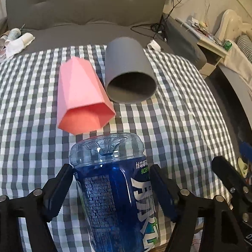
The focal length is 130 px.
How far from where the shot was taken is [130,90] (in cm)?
21.3

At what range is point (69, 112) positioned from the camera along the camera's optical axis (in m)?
0.121

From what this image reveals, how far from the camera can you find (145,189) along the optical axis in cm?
9.4

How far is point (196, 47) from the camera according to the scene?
2.011ft

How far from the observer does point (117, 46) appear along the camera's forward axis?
0.175 m

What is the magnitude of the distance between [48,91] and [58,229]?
8.08 inches

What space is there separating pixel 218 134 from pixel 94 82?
0.269m

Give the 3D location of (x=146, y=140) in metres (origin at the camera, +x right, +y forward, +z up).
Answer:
(0.029, 0.187, -0.021)

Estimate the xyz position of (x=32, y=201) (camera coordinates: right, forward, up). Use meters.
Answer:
(-0.055, 0.055, -0.045)

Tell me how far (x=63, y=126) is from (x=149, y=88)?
0.432 feet

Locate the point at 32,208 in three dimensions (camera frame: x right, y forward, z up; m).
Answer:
(-0.052, 0.050, -0.047)

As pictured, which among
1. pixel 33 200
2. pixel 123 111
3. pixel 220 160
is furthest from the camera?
pixel 123 111

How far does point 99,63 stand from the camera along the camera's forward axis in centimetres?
23.3

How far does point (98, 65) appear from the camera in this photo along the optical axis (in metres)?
0.229

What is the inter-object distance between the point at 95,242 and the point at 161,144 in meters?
0.151

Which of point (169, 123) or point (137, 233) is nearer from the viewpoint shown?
point (137, 233)

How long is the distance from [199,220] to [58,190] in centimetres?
21.3

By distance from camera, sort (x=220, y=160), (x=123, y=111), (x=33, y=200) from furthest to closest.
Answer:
(x=123, y=111) > (x=220, y=160) > (x=33, y=200)

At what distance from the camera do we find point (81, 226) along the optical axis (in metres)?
0.118

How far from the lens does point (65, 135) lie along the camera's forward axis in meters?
0.162

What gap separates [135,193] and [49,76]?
228mm

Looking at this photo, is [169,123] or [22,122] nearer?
[22,122]

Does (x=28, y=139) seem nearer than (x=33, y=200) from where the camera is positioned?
No
